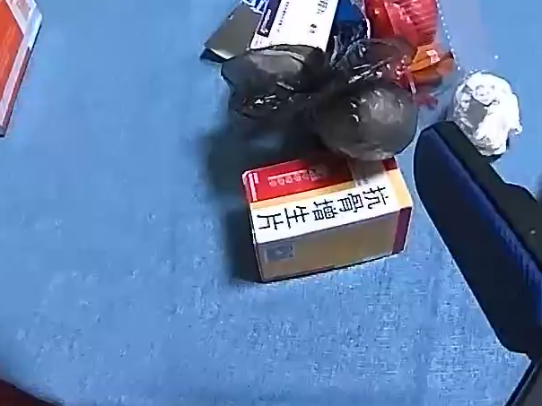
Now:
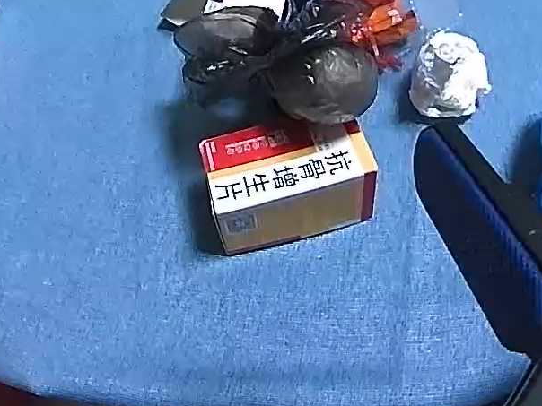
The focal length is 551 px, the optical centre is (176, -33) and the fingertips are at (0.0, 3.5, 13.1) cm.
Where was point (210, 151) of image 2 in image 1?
[253, 183]
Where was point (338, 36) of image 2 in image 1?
[384, 77]
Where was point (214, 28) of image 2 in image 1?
[261, 63]
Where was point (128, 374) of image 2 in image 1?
[161, 393]
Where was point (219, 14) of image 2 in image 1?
[269, 50]
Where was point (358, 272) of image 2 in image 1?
[387, 303]
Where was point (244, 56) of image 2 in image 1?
[291, 92]
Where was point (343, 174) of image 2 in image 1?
[380, 209]
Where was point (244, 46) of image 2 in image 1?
[291, 82]
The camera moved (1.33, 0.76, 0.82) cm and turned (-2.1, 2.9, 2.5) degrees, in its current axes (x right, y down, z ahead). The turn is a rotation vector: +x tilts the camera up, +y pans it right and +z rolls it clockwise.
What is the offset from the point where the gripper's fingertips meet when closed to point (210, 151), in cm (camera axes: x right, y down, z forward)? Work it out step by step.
Same point in image 1: (253, 183)
Lens distortion: too large to triangulate
Depth ≈ 25.5 cm
Right of the camera ≈ 1.6 cm
Down from the camera ≈ 8.9 cm
Offset = (right, down, depth) − fingertips = (1.6, 8.9, 25.5) − (0.0, 3.5, 13.1) = (1.6, 5.4, 12.4) cm
Would the fingertips close on that exact spot? no
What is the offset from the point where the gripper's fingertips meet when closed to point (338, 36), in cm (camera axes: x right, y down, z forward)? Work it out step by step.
Same point in image 1: (384, 77)
Lens distortion: too large to triangulate
Depth ≈ 23.6 cm
Right of the camera ≈ 7.2 cm
Down from the camera ≈ 3.1 cm
Offset = (right, down, depth) − fingertips = (7.2, 3.1, 23.6) − (0.0, 3.5, 13.1) = (7.2, -0.4, 10.5) cm
Would the fingertips close on that exact spot? no
